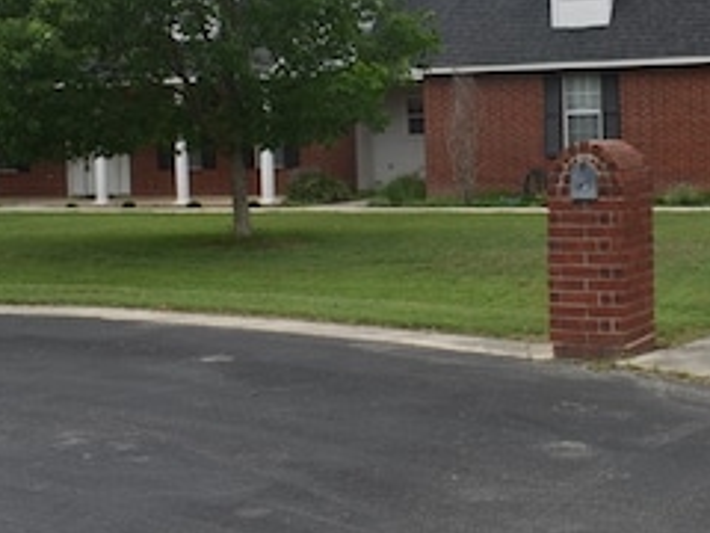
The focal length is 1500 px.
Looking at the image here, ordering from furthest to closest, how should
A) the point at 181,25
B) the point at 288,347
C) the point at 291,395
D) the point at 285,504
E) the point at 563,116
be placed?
the point at 563,116
the point at 181,25
the point at 288,347
the point at 291,395
the point at 285,504

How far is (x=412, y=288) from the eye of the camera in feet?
51.2

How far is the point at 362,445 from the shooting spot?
8.10 meters

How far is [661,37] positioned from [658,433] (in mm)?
21898

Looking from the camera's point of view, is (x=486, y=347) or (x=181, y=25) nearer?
(x=486, y=347)

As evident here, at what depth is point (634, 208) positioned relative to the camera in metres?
10.8

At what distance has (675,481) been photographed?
716 centimetres

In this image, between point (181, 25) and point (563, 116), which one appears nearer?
point (181, 25)

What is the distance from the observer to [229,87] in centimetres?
2074

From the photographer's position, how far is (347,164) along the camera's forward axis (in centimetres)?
3398

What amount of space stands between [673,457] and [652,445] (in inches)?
11.3

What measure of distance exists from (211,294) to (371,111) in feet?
21.6

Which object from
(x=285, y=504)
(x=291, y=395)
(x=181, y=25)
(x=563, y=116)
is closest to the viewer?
(x=285, y=504)

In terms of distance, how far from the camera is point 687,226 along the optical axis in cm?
2230

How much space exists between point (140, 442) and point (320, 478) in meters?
1.42

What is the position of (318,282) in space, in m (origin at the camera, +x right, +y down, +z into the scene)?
(-0.40, 0.17, 16.48)

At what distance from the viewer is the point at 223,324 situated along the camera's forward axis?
13293 mm

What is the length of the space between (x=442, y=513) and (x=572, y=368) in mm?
3869

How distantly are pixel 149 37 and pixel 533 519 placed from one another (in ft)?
47.3

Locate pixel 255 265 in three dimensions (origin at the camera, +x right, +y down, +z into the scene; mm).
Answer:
(-1219, -28, 18755)

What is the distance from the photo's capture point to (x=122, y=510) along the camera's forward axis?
696 centimetres

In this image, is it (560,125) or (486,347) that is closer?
(486,347)

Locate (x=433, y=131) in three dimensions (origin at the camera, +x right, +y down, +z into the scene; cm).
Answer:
(164, -282, 3118)
